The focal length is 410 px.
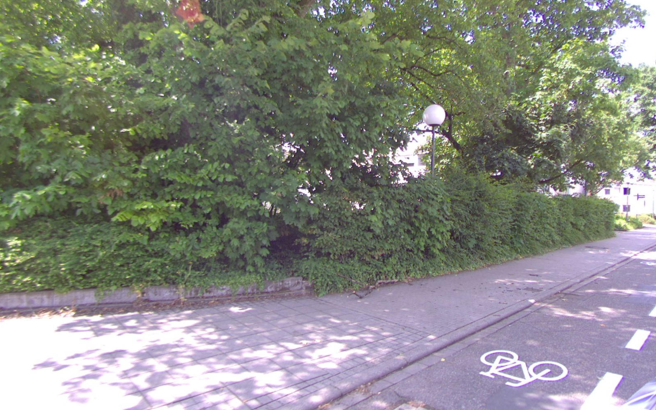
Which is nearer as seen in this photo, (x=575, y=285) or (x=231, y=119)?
(x=231, y=119)

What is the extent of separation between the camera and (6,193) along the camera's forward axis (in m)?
5.29

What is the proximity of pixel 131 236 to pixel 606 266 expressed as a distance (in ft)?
37.9

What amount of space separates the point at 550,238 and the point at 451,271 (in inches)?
301

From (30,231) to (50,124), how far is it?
4.70 ft

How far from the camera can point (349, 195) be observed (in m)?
7.07

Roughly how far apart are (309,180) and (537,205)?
9.89 m

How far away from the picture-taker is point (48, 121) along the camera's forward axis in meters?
5.40

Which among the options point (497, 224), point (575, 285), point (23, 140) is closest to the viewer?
point (23, 140)

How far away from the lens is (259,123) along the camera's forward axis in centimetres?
681

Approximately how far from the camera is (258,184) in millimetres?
6229

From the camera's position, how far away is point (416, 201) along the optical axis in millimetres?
8164

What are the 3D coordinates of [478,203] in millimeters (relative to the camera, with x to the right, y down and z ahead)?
(3681, -26, 10173)

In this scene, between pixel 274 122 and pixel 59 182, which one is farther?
pixel 274 122

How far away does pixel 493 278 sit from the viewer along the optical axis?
28.1ft

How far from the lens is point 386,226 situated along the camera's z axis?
779cm

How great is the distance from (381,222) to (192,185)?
3674mm

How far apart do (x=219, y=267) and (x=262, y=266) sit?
66 centimetres

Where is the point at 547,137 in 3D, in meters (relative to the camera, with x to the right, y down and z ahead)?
(7.63, -2.26, 14.52)

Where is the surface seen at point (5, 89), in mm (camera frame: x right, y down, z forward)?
(-4267, -1467, 5174)

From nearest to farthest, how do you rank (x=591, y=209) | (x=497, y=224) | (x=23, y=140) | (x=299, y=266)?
(x=23, y=140), (x=299, y=266), (x=497, y=224), (x=591, y=209)

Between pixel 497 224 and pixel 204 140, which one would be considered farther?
pixel 497 224

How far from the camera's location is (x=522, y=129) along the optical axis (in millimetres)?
15659
